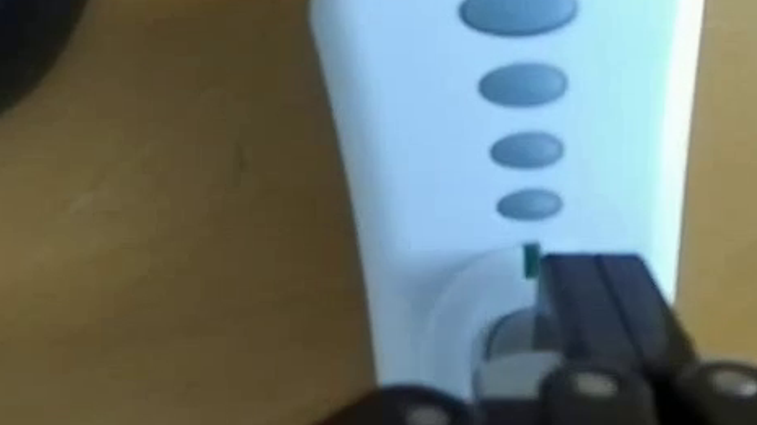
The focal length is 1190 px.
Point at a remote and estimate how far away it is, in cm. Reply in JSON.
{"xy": [424, 111], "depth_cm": 18.3}
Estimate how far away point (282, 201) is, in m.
0.212
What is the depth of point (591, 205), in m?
0.184
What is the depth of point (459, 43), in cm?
18.2
